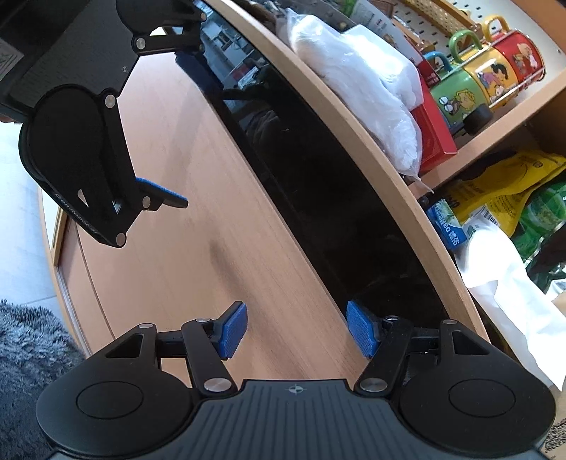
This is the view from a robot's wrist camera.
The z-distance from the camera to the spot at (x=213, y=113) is 7.7 in.
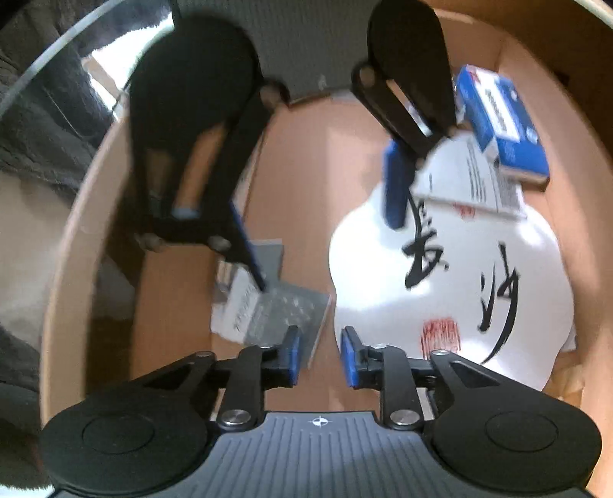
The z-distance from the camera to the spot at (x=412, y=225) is 9.1 in.
